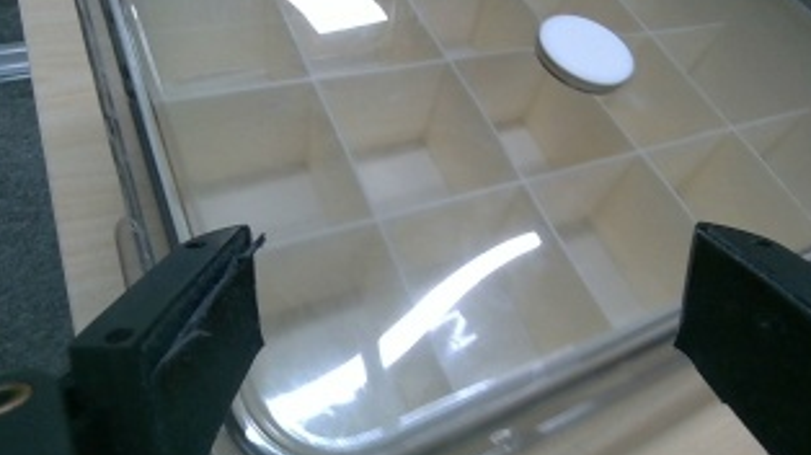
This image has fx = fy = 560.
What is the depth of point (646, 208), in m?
0.226
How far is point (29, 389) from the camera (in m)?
0.062
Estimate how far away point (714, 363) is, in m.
0.086
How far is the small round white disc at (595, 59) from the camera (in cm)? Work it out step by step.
Real span ≈ 3.3 cm
Edges: (541, 32), (629, 76)
Span in the image = √((629 − 541)² + (76 − 32)²) = 98 px
Distance = focal length × real span ÷ span in the image = 560 × 3.3 ÷ 98 = 18.9 cm
